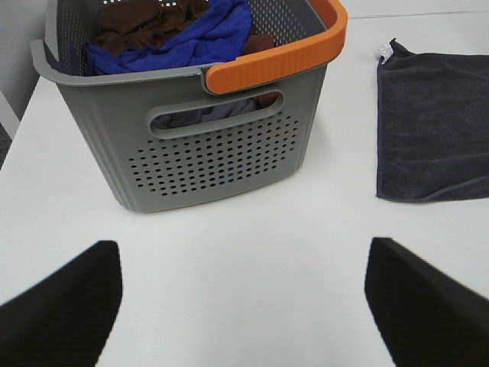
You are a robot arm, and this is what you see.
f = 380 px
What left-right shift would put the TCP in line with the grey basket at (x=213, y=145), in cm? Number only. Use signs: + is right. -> -2.4
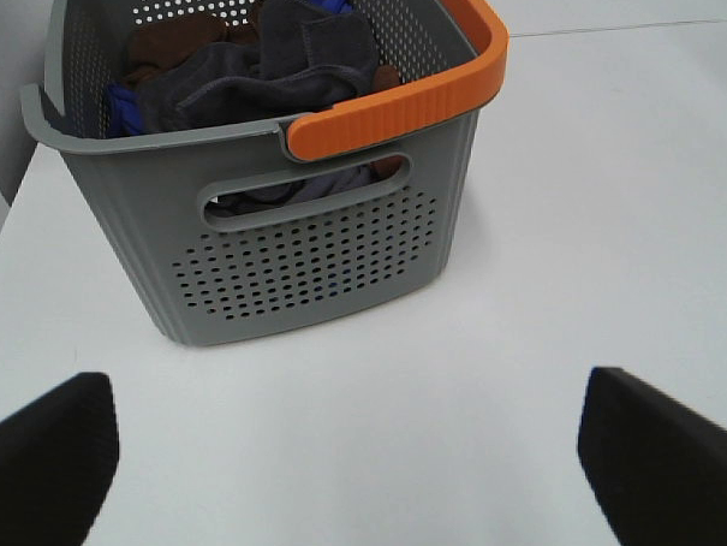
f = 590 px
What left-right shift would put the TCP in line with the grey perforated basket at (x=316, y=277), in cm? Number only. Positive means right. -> -1.7
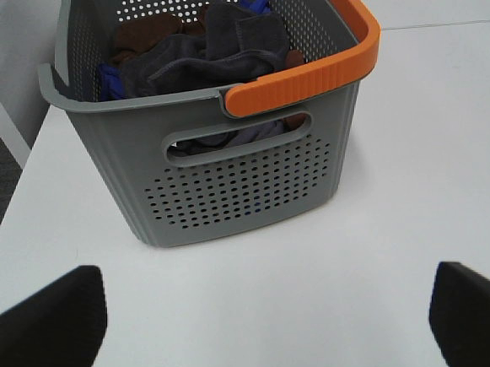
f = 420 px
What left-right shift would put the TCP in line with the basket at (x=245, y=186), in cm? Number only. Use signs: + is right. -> -1.7
